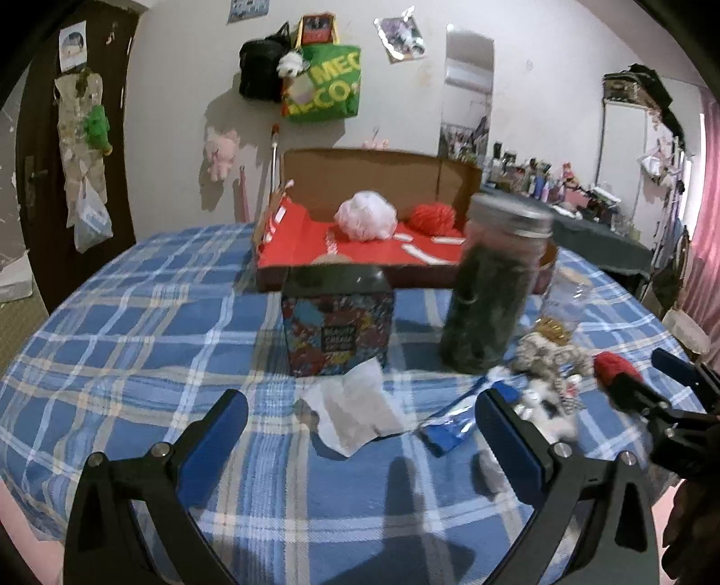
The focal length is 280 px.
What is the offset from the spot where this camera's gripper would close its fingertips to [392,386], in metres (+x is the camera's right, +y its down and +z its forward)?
(0.022, 0.015, 0.051)

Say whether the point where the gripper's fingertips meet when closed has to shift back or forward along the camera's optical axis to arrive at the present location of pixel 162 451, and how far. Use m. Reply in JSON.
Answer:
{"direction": "back", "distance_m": 0.072}

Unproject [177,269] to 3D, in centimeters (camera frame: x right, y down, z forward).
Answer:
(-25.0, -5.9, 31.4)

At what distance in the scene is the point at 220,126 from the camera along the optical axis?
99.4 cm

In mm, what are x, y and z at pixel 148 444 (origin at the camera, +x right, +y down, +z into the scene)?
(-132, 82, 119)

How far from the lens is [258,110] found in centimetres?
98.6

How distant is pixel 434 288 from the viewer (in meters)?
0.277

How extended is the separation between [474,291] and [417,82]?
1.395 m

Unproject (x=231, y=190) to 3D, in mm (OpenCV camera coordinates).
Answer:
(-655, -621, 1197)

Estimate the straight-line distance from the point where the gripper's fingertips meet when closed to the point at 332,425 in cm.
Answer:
3.5

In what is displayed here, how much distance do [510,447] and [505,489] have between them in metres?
0.078

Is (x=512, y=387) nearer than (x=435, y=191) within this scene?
Yes

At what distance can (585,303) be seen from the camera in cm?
18.5

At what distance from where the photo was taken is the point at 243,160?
1.120 m

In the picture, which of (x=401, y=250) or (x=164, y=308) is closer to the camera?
(x=164, y=308)

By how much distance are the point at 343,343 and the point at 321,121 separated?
120.1cm

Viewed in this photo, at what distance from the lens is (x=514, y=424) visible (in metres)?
0.077

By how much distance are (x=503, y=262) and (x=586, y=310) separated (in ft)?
0.888

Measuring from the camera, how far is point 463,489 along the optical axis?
121mm

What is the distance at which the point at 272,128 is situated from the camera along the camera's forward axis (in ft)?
3.403

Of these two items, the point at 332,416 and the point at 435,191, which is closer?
the point at 332,416

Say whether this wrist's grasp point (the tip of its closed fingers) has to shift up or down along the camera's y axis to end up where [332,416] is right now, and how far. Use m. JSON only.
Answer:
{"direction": "down", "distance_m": 0.024}

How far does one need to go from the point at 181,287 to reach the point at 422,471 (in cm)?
29.5

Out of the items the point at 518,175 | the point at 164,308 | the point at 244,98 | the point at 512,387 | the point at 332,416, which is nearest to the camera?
the point at 332,416

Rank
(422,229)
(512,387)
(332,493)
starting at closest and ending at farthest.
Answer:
(332,493), (512,387), (422,229)

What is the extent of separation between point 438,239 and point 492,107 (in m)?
1.293

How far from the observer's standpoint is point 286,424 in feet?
0.500
